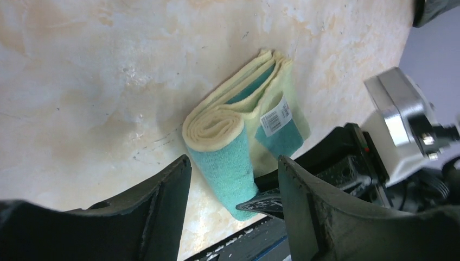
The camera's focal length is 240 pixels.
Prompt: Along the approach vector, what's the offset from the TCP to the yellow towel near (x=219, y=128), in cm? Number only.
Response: 3.4

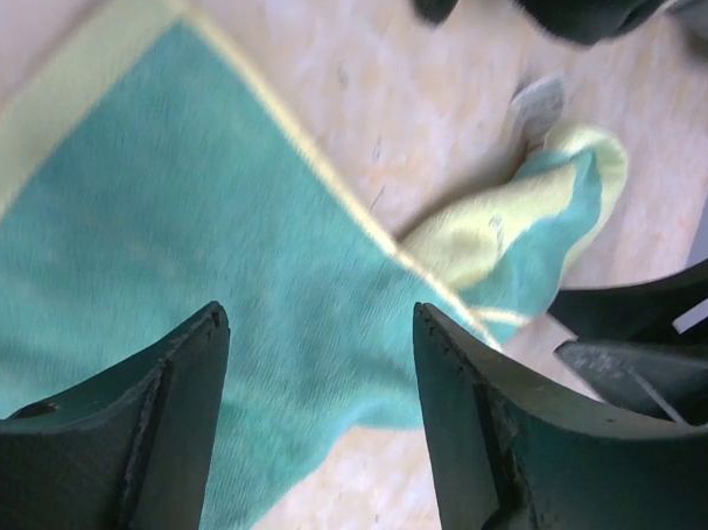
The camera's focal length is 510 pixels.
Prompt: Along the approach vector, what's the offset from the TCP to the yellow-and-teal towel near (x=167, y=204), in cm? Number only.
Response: 3.8

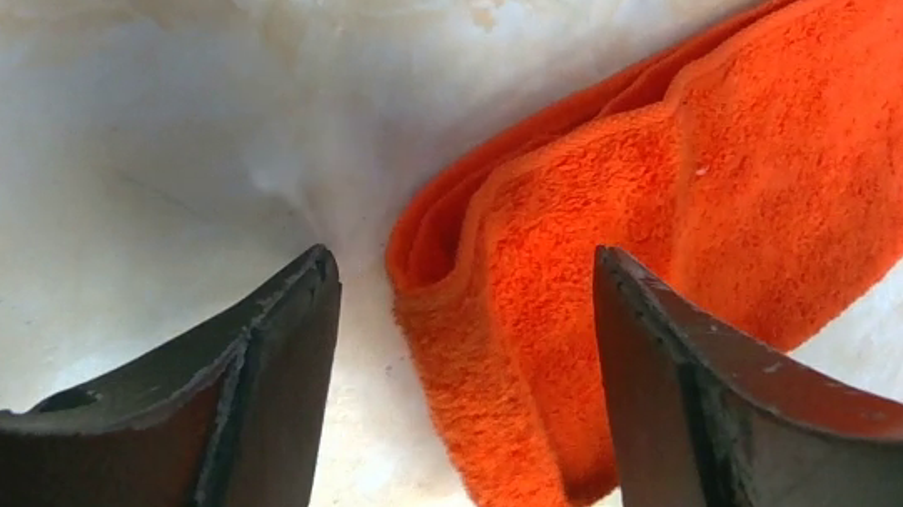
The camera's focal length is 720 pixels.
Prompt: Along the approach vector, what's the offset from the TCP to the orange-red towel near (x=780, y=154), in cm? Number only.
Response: 6.2

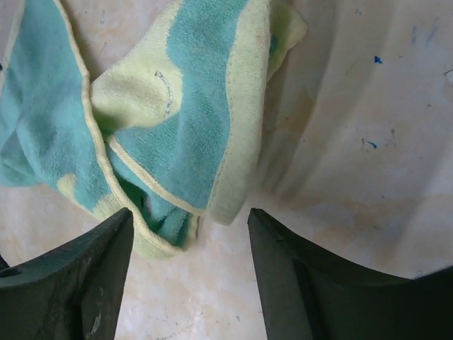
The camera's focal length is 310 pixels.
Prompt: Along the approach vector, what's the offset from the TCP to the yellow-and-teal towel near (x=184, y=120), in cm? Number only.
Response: 3.7

